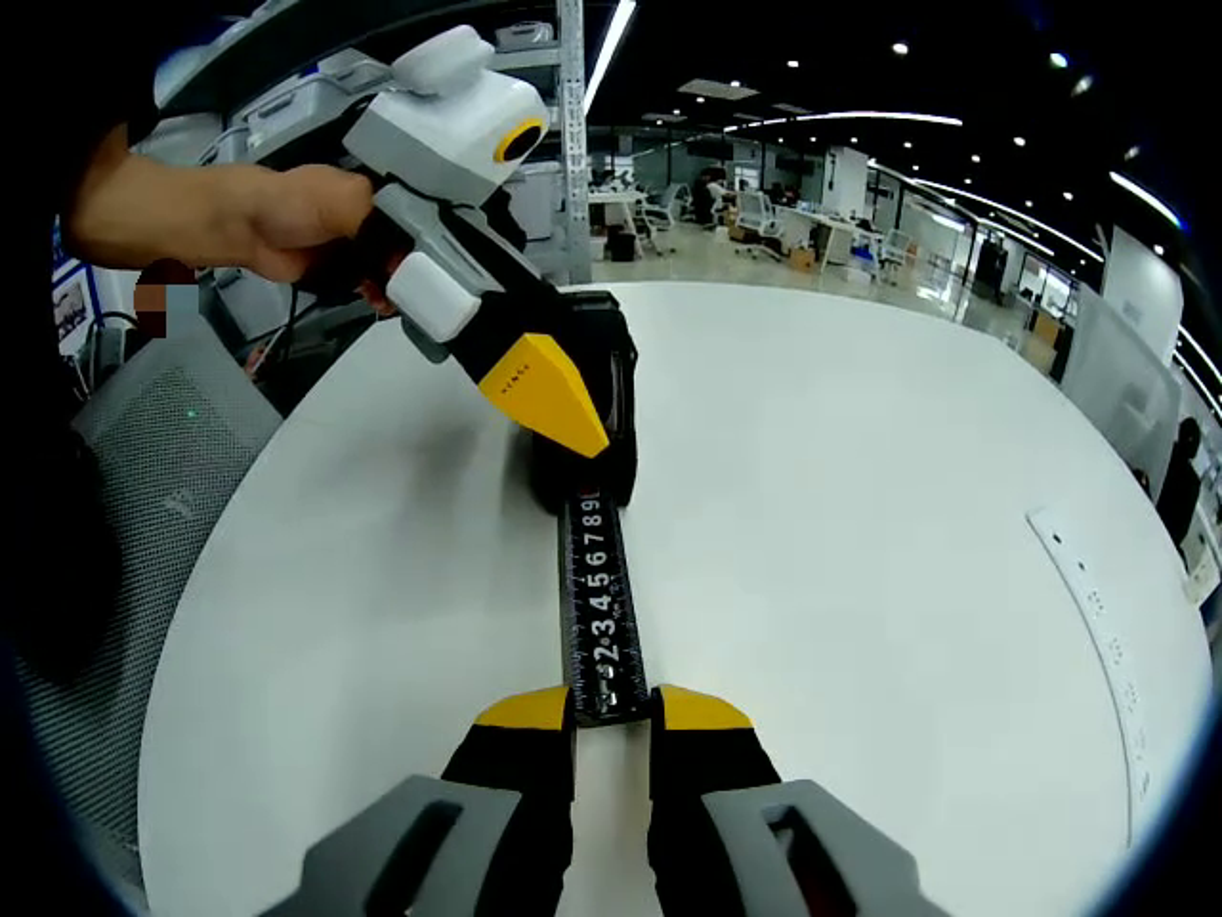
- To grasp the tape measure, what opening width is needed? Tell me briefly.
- Probably around 2.3 centimetres.
